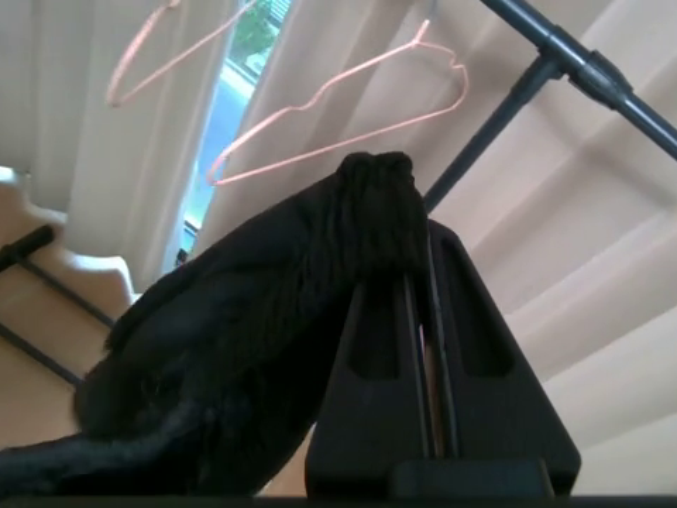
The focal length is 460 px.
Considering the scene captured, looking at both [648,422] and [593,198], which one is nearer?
[593,198]

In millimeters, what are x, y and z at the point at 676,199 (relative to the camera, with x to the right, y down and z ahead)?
(444, -72, 563)

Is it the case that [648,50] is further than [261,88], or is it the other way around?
[261,88]

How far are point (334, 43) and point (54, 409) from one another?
1.04 meters

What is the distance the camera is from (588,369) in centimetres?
79.1

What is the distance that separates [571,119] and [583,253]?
202 mm

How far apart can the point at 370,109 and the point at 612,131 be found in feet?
1.12

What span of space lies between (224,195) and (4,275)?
72.5 centimetres

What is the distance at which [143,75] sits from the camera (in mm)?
905

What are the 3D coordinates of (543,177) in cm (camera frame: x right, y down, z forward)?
(31.8, -12.0, 68.6)

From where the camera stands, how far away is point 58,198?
1316mm

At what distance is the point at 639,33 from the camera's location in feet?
1.64

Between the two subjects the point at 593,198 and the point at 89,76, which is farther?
the point at 89,76

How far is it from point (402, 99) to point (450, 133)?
0.290 feet

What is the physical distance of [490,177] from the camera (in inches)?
26.99

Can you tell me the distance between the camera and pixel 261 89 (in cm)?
75.8

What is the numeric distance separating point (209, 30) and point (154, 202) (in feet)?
1.53

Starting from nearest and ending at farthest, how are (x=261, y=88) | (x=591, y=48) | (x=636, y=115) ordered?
(x=636, y=115), (x=591, y=48), (x=261, y=88)

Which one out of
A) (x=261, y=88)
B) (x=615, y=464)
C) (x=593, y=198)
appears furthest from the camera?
(x=615, y=464)

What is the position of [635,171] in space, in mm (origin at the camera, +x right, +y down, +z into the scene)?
(402, -112, 585)

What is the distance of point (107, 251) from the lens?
52.92 inches

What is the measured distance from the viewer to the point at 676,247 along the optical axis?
0.61 metres

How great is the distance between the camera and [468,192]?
708 mm
